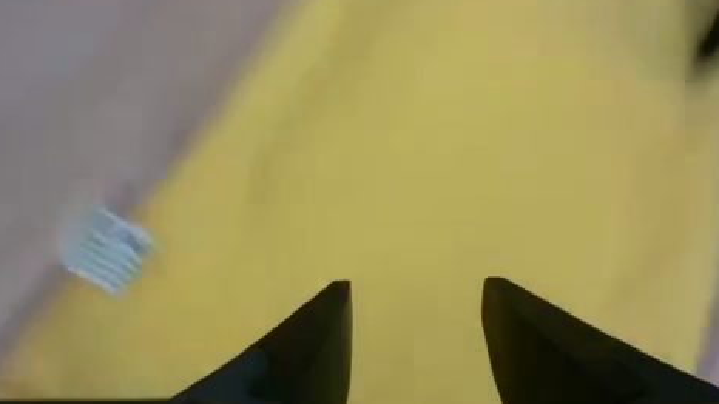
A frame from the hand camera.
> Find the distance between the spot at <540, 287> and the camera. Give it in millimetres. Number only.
180
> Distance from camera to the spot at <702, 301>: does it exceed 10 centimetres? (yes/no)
Yes.
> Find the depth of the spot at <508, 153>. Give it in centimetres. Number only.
18.8
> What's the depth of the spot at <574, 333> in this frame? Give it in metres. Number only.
0.075
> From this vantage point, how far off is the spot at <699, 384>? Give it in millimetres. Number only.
60
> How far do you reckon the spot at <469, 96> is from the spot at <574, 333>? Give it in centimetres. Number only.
13.0
